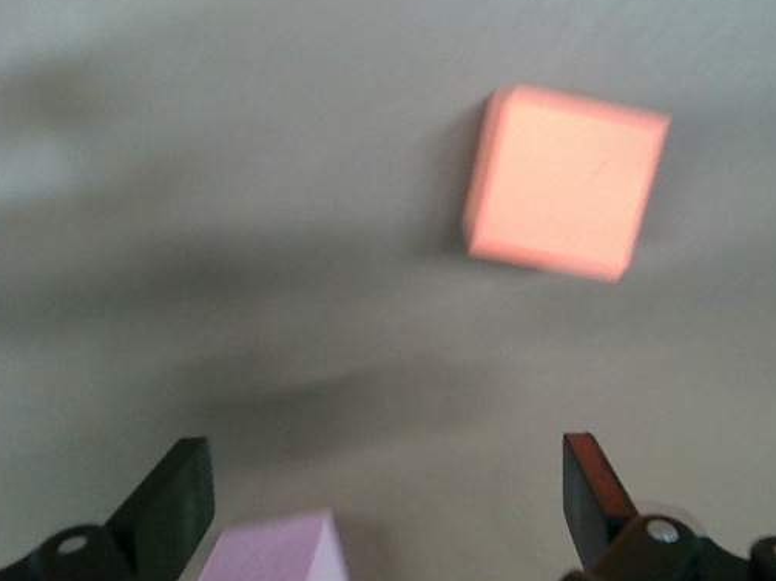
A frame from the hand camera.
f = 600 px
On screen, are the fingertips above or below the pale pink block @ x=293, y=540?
In the picture, the fingertips are above the pale pink block @ x=293, y=540.

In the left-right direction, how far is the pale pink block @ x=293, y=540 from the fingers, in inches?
I'd say 2.3 inches left.

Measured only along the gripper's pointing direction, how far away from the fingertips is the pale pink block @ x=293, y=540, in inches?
It's 5.1 inches.

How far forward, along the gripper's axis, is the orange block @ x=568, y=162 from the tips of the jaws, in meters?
Around 0.057 meters to go.

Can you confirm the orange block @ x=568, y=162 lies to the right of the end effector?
Yes.

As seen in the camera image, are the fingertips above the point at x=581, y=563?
Yes.

